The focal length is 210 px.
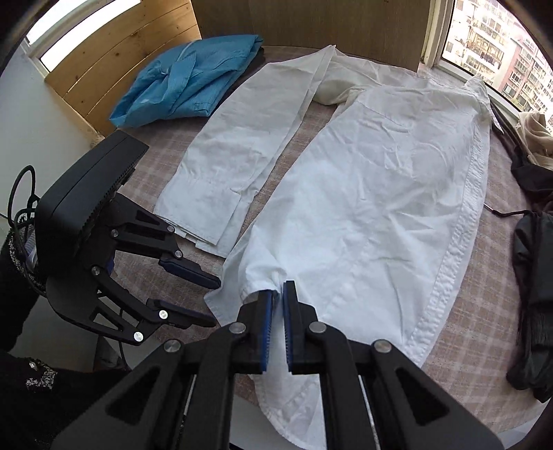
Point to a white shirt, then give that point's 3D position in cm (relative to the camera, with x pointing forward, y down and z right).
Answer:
(380, 193), at (22.0, -4.5, 12.0)

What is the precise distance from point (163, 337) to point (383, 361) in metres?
0.267

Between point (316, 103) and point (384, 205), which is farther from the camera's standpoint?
point (316, 103)

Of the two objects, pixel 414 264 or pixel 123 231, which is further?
pixel 414 264

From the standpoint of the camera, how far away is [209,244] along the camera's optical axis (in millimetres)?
250

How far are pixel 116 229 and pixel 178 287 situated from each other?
0.448 ft

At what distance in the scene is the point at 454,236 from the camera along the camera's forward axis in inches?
6.83

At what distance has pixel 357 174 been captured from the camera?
23.0 cm

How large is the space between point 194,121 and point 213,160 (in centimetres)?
15.3

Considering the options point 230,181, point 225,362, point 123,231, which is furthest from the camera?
point 230,181

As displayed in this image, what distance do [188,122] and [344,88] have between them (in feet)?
0.956

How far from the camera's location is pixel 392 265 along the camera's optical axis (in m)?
0.202

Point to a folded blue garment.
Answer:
(186,80)

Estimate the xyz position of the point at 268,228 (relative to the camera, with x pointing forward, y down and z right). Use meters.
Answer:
(0.216, -0.004, -0.007)

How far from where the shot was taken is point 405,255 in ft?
0.641

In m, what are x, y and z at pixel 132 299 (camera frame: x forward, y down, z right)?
(0.121, 0.047, -0.101)

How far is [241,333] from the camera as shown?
0.082 metres

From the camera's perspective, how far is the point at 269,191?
26.4cm

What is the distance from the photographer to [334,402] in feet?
0.155
